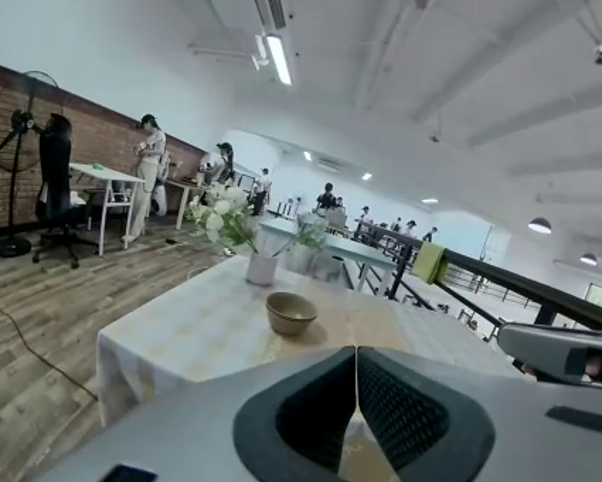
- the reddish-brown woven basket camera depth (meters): Reddish-brown woven basket not visible
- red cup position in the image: Can't see any red cup
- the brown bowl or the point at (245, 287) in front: brown bowl
